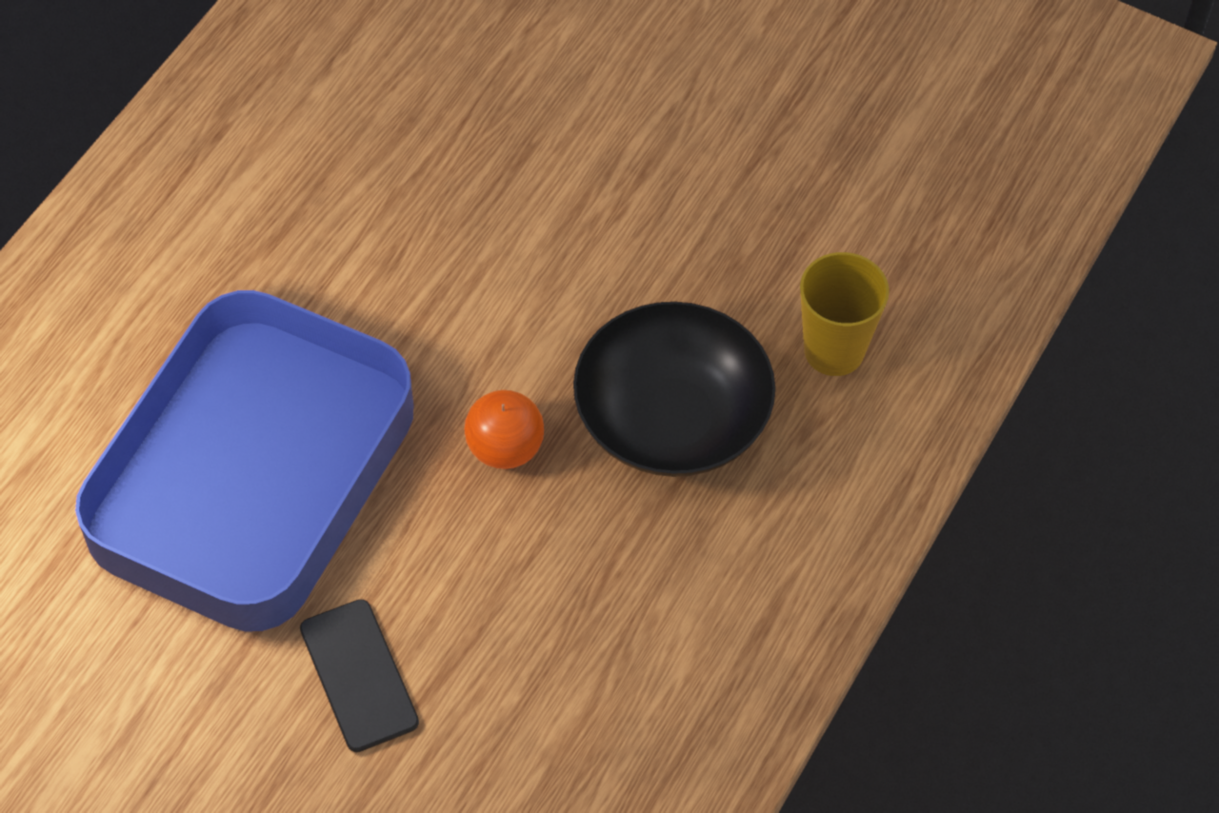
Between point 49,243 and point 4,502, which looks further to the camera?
point 49,243

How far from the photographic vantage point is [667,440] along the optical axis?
2373mm

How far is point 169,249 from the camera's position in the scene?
2492 millimetres

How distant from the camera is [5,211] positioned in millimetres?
3369

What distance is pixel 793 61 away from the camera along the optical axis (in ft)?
8.63

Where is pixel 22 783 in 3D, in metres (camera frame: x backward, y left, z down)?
(-2.183, 0.536, 0.344)

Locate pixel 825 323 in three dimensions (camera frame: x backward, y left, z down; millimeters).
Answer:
(-2322, -209, -81)

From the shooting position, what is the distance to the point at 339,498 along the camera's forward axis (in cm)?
233.7

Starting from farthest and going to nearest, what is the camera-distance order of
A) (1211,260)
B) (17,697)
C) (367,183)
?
(1211,260) > (367,183) > (17,697)

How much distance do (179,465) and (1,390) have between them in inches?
8.11

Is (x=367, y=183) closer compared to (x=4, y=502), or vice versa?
(x=4, y=502)

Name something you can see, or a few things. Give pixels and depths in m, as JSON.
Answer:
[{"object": "cup", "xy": [846, 302], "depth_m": 2.414}, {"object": "bowl", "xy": [674, 388], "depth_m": 2.405}]

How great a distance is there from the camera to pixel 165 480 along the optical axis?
2.35m

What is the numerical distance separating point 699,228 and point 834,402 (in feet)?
0.82

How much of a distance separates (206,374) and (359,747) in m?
0.44

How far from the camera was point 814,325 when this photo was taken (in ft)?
7.68

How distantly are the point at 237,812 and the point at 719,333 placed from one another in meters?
0.67

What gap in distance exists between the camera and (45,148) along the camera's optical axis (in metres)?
3.43
